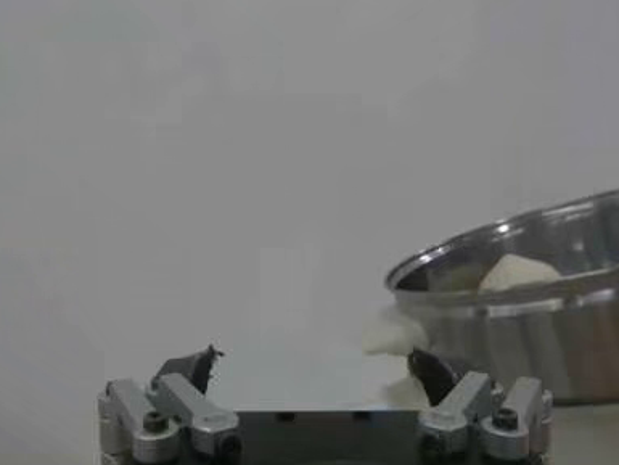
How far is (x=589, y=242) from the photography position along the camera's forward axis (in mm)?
510

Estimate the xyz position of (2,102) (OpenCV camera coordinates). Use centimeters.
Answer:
(-38.4, -16.3, 64.5)

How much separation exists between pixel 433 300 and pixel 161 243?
1.439ft

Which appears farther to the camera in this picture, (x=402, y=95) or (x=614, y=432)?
(x=402, y=95)

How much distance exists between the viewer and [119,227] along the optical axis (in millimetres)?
675

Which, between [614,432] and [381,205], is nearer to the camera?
[614,432]

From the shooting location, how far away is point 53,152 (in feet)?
2.155

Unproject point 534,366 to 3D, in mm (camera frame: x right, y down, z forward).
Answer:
(128, 76, 305)

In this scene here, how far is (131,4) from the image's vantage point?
0.659 m

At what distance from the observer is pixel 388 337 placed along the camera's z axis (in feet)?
1.222

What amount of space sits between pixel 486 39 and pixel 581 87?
0.492 feet

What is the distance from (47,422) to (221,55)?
531 mm

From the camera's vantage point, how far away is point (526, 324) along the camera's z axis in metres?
0.303

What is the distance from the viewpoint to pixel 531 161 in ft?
2.477

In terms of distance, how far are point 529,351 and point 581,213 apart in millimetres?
264

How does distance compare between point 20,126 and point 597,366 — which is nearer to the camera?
point 597,366

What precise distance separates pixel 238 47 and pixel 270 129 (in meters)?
0.112

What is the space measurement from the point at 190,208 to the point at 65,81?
22.2 centimetres

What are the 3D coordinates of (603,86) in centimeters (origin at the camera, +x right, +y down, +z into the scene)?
(40.6, -20.2, 75.2)

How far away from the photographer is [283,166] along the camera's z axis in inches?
27.65

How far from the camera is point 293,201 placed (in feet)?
2.320
